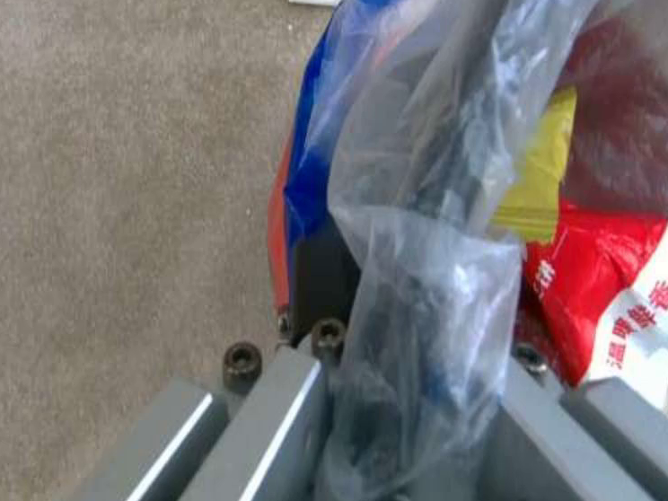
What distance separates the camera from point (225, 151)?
0.407 metres

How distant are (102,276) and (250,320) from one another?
134mm

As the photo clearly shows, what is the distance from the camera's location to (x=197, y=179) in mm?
399

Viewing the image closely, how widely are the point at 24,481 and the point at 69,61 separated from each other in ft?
0.899

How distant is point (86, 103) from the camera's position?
0.378 m

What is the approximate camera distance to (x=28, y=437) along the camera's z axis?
0.351 m

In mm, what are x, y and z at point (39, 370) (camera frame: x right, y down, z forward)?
(-248, 76, 355)

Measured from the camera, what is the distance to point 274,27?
16.90 inches

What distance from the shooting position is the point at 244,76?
41.8 centimetres

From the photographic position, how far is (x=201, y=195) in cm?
39.9

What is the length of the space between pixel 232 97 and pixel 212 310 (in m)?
0.153

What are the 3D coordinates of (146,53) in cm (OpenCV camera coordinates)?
(-17.6, -13.9, 39.5)

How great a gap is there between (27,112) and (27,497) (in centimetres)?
24.6

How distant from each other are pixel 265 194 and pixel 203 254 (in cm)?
7.2

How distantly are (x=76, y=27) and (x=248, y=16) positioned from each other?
0.519ft

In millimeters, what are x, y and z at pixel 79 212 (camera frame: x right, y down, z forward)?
(-224, -25, 371)

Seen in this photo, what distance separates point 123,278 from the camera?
14.83 inches

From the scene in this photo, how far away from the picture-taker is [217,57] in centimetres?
41.2
